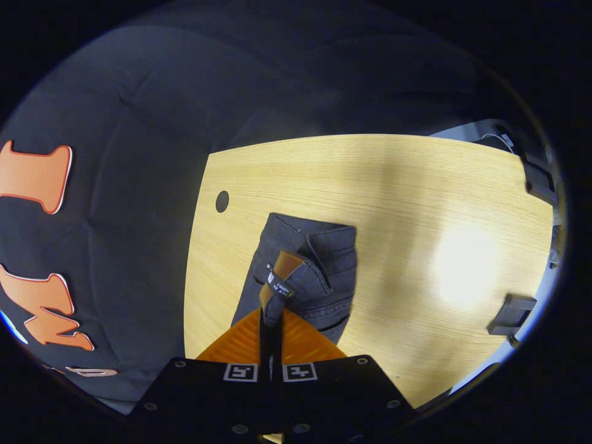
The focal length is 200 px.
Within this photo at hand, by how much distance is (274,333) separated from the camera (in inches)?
4.03

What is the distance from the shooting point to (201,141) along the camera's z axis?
1.576 feet

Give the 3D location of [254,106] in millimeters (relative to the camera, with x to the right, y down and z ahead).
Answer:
(-111, -407, 506)

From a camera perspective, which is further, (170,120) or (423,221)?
(170,120)

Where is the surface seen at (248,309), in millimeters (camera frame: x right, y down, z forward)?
(-89, 195, 345)

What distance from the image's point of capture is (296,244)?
0.988 ft

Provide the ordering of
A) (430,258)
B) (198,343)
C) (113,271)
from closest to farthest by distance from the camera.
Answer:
(430,258)
(113,271)
(198,343)

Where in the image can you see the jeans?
[330,259]

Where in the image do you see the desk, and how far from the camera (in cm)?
[425,203], 21.0 cm

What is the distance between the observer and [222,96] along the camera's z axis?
0.424 m

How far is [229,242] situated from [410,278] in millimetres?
357

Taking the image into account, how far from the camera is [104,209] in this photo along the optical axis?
0.289 meters

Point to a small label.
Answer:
[278,284]

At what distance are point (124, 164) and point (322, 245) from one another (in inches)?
18.36

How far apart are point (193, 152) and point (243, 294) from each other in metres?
0.445

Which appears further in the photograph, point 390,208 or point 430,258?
point 390,208

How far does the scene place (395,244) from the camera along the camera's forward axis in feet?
0.748

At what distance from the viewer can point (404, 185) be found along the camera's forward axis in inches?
9.03

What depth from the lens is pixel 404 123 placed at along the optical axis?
1.959ft

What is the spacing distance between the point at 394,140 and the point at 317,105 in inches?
19.53
